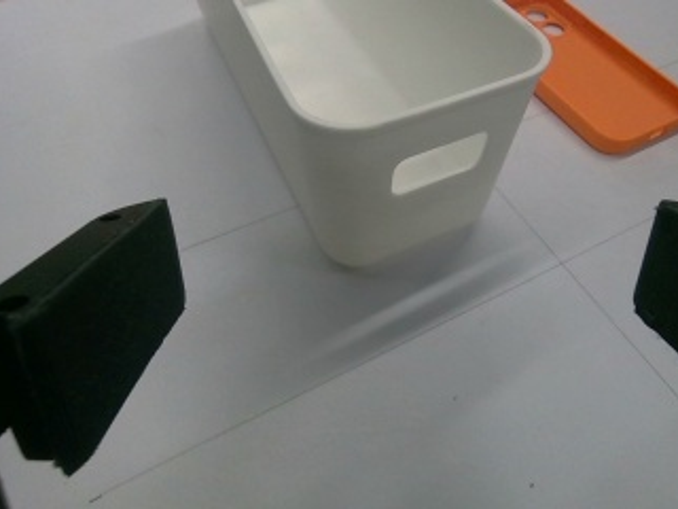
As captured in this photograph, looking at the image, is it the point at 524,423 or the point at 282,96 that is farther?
the point at 524,423

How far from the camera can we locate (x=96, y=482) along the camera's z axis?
0.582 feet

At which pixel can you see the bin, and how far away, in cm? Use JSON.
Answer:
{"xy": [397, 128], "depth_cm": 14.3}

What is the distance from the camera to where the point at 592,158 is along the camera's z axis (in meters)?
0.25

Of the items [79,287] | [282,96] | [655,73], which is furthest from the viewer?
[655,73]

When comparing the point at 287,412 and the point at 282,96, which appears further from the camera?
the point at 287,412

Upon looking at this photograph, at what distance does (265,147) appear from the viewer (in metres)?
0.27

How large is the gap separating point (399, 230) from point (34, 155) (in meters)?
0.22

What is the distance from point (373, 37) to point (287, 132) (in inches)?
5.99

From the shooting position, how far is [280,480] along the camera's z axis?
17.3cm

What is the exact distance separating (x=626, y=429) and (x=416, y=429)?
0.274ft

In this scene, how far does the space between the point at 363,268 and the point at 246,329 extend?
60mm

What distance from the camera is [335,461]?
175 millimetres

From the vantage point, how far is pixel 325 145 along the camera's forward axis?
147 mm

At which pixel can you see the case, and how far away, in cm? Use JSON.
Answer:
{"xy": [609, 90], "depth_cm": 28.1}

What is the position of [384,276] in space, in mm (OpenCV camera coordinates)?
(22, 11, 218)

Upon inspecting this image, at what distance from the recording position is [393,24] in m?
0.26

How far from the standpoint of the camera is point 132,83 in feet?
1.02

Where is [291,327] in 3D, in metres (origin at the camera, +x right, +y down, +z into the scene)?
(-0.021, 0.032, 0.207)
